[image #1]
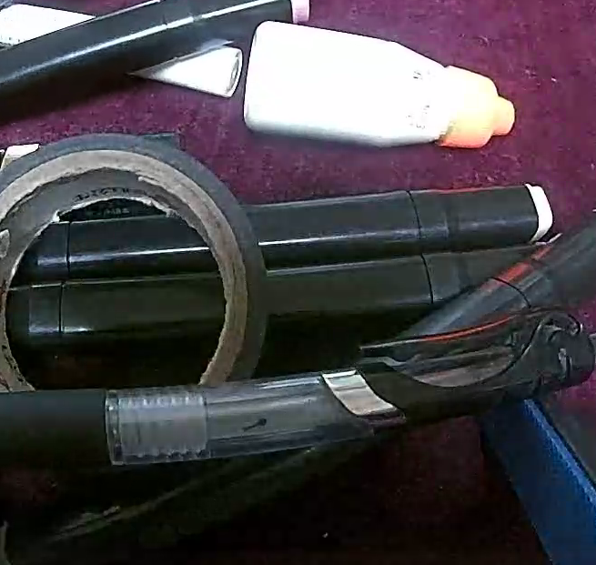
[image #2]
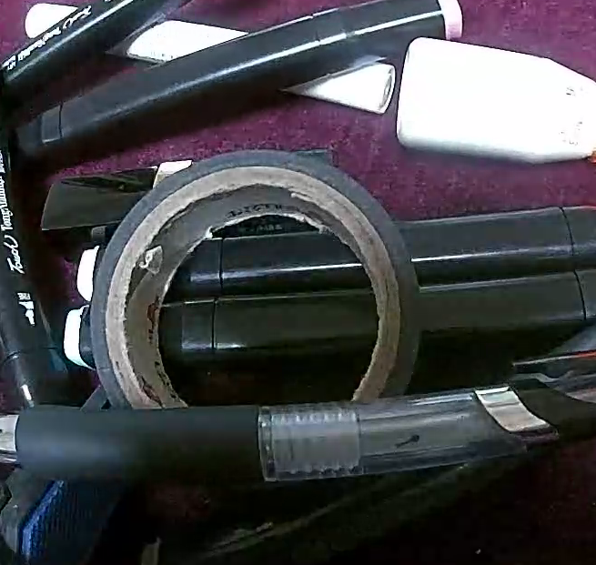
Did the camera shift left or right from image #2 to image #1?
right
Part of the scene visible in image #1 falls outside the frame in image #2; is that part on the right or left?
right
